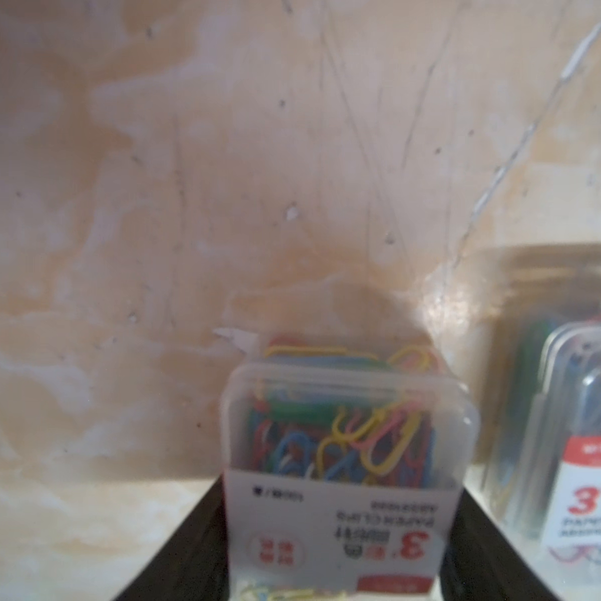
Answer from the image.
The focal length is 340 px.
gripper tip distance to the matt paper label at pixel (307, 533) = 0.8 inches
